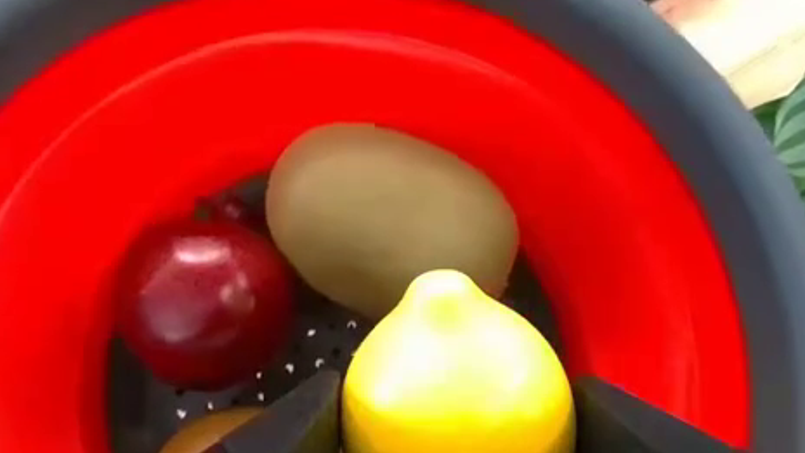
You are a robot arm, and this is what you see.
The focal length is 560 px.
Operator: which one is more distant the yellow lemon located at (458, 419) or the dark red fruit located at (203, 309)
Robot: The dark red fruit.
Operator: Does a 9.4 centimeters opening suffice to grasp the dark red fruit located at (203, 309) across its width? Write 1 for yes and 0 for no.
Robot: 1
